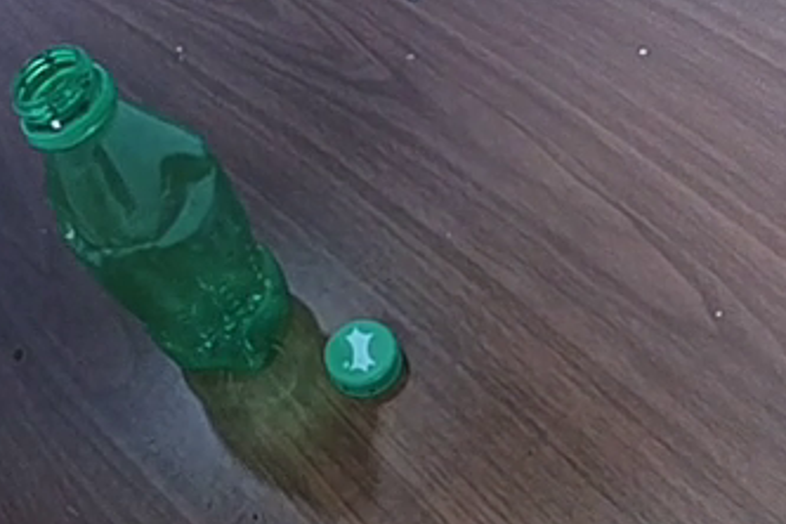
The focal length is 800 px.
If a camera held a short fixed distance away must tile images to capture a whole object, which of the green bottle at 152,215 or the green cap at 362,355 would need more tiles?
The green bottle

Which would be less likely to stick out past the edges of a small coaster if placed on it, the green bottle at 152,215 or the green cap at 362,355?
The green cap

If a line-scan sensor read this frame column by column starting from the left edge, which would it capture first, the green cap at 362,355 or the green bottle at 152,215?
The green bottle

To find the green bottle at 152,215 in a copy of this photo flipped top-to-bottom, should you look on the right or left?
Left

